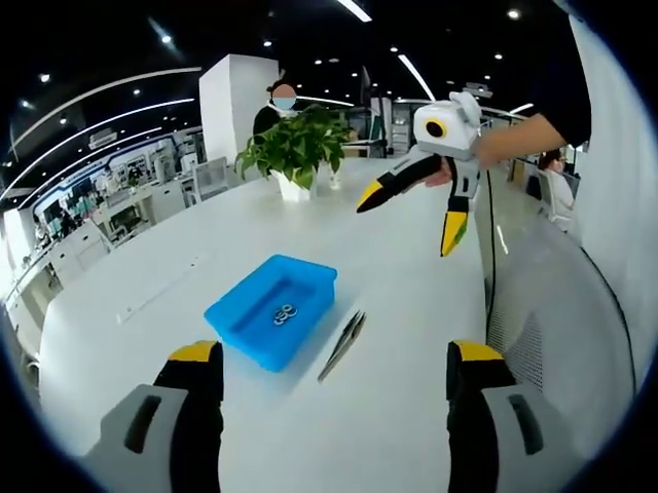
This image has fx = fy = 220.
If you stretched a string from the tweezers @ (x=343, y=344) straight to the spot at (x=400, y=375), how long would it be? 8.3 cm
Find the distance between the container @ (x=271, y=311) and the camera. 31.1 cm
What's the depth of the tweezers @ (x=343, y=344) in this frame? 25.7 cm
Could you work out the distance between the container @ (x=271, y=311) and the spot at (x=485, y=339)? 31.7 cm
How far is the spot at (x=408, y=348) located from the spot at (x=275, y=324)? 18.5 cm
How far from the camera would you say the spot at (x=275, y=324) is? 28.8 cm
Compute the depth of the spot at (x=400, y=375) in camera coordinates. 20.9 cm
